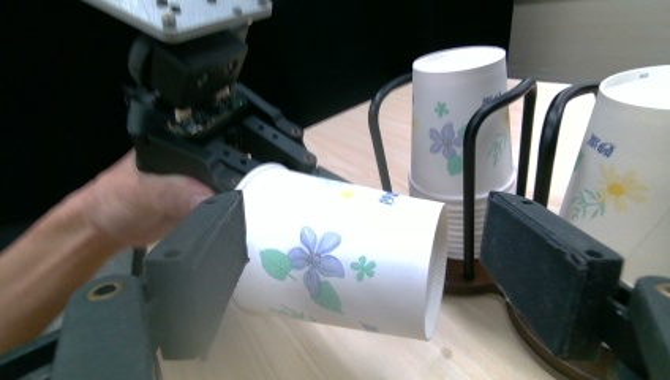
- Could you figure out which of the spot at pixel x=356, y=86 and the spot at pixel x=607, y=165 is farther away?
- the spot at pixel x=356, y=86
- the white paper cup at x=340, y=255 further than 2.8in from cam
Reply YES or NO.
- YES
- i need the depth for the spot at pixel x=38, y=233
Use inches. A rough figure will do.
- 8in
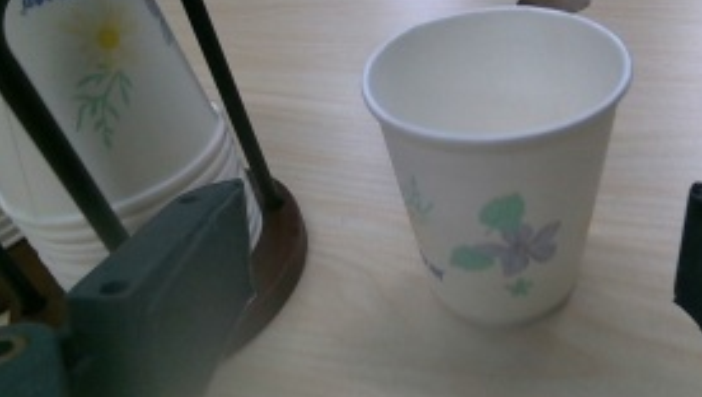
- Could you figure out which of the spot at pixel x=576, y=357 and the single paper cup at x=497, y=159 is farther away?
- the spot at pixel x=576, y=357
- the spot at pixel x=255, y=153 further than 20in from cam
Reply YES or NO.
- NO
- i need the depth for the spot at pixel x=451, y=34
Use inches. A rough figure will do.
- 7in
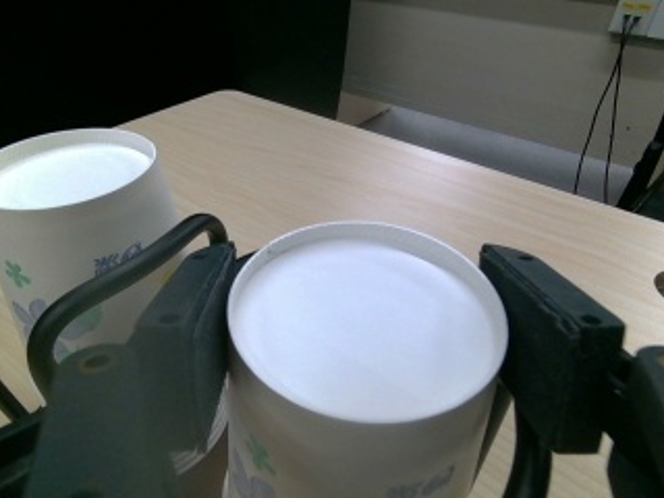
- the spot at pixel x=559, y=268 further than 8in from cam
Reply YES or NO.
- YES
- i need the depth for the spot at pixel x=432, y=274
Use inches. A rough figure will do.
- 4in
